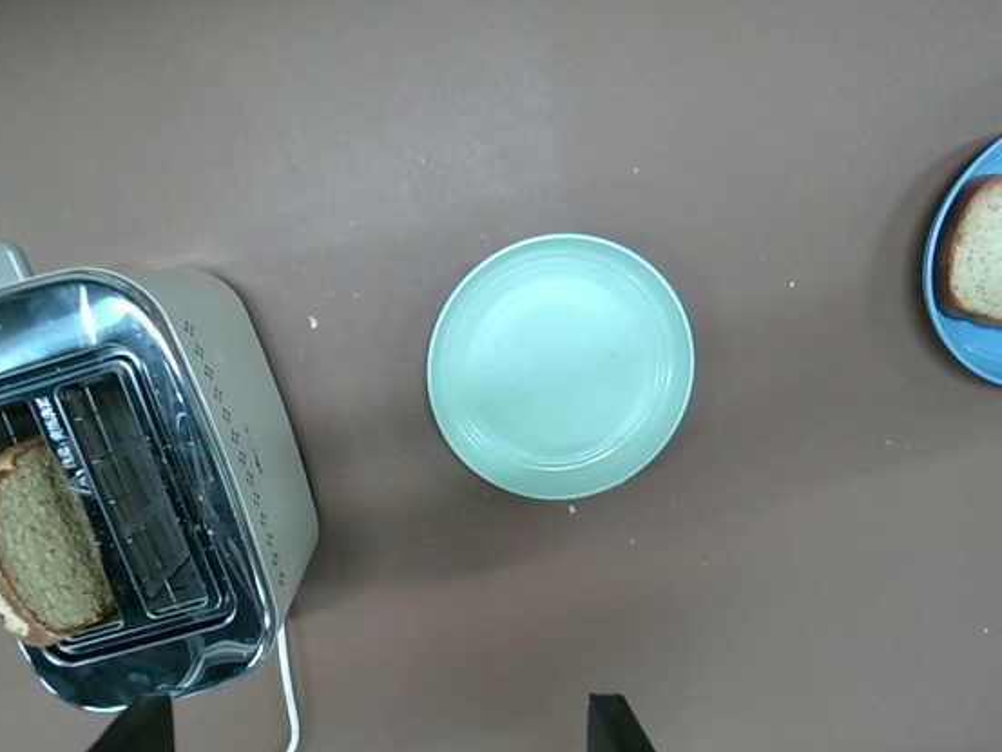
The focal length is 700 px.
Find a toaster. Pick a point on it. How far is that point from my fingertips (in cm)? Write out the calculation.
Where the fingertips would meet: pixel (384, 708), depth ≈ 16.4 cm
Toaster: pixel (250, 455), depth ≈ 42.3 cm
Ahead = object depth - fingertip depth = 42.3 - 16.4 = 25.9 cm
Right of the fingertips ≈ -9.6 cm
Down from the fingertips ≈ -5.4 cm
Total distance = √(ahead² + right² + down²) = √(25.9² + (-9.6)² + (-5.4)²) = 28.1 cm
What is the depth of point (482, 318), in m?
0.529
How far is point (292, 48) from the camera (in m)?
0.493
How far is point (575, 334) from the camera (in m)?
0.533
